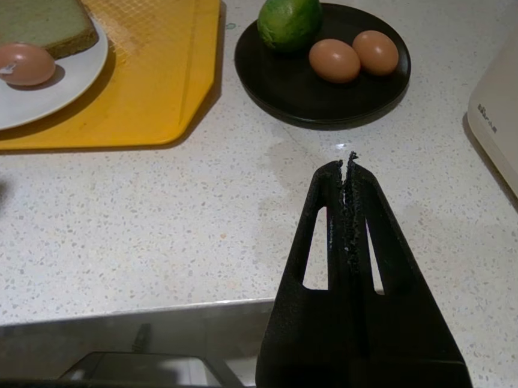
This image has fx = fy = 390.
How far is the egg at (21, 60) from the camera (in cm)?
38.1
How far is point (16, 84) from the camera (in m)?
0.412
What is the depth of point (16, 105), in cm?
39.8
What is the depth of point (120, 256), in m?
0.333
